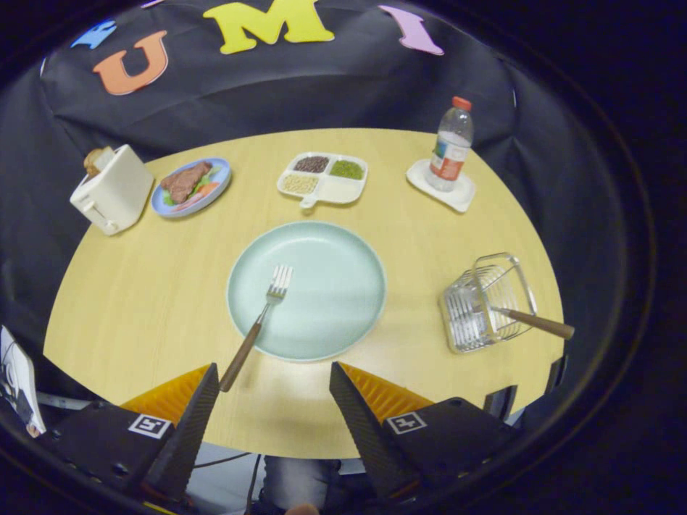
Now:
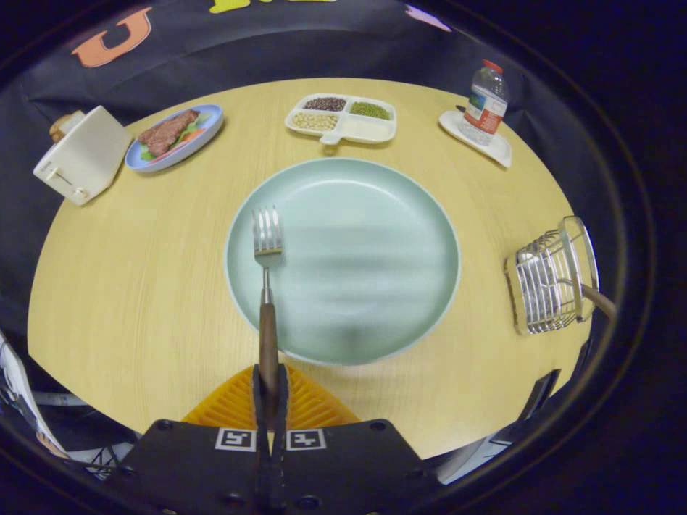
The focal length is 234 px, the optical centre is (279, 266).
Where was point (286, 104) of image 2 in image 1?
[282, 160]
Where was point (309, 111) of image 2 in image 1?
[297, 172]
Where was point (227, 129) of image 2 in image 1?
[233, 184]
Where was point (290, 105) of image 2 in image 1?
[284, 163]
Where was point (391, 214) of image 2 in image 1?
[343, 263]
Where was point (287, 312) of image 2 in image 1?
[264, 328]
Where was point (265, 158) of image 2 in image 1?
[260, 216]
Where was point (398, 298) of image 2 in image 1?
[340, 322]
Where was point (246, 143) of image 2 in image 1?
[247, 200]
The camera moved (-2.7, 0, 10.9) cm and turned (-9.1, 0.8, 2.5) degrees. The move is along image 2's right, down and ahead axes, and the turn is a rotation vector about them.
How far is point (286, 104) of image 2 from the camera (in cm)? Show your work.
Match in image 1: (282, 160)
Lens distortion: too large to triangulate
Depth by eye ≈ 34.7 cm
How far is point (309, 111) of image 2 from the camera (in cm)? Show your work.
Match in image 1: (297, 172)
Lens distortion: too large to triangulate
Depth by eye ≈ 29.4 cm
